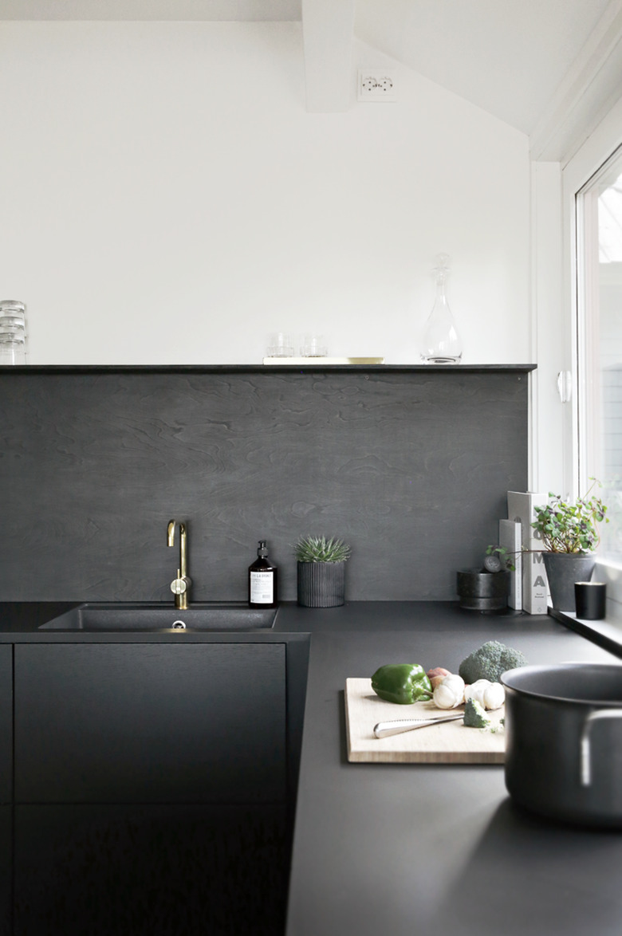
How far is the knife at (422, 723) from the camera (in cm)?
117.0
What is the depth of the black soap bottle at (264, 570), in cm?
239.1
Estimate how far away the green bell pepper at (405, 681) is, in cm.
133.8
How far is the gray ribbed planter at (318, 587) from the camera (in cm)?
237.3
